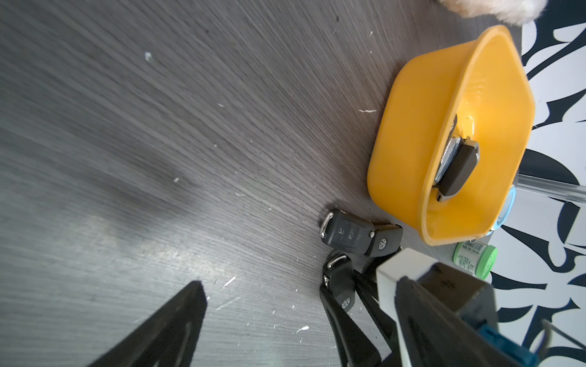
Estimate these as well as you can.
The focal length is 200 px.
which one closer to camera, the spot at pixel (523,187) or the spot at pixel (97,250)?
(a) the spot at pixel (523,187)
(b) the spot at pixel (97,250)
(b)

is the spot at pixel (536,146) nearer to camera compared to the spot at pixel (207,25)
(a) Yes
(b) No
(b)

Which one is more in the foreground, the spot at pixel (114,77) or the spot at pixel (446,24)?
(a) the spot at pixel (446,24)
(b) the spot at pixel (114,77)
(b)

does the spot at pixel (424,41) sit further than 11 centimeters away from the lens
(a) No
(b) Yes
(b)

